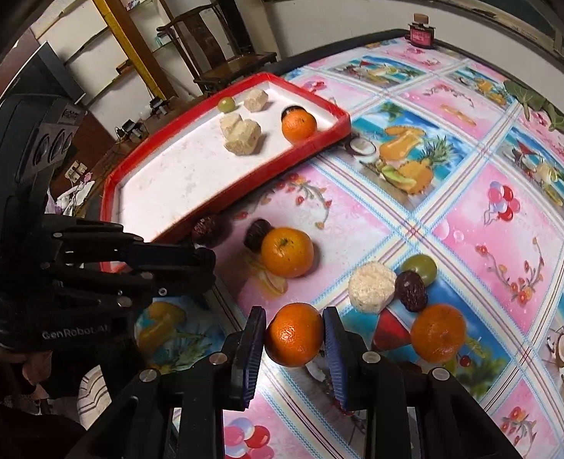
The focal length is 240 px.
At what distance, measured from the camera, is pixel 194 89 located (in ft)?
5.59

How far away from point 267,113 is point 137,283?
26.4 cm

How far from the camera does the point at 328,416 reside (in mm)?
116

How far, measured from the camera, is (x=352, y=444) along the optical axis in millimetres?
101

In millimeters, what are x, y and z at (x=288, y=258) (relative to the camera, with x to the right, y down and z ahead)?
(4, 19, 152)

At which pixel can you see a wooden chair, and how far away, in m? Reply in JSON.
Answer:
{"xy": [235, 66], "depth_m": 1.257}

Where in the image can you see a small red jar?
(420, 34)

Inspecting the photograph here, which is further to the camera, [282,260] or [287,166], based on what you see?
[287,166]

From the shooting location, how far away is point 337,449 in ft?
0.33

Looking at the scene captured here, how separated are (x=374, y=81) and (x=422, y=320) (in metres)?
0.33

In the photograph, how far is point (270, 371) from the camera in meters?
0.14

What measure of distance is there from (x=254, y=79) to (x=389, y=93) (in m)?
0.20

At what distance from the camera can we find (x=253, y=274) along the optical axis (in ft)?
0.60

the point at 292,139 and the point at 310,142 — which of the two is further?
the point at 292,139

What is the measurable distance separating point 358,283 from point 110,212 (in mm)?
318

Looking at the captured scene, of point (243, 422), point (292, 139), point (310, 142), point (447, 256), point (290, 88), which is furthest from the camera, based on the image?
point (290, 88)

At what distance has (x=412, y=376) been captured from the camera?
2.43 inches

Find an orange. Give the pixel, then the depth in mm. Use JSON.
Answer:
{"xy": [293, 334], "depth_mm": 99}

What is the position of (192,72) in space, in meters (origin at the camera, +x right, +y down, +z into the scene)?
(-0.615, -1.089, 1.283)

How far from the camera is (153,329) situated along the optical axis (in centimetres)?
17.9
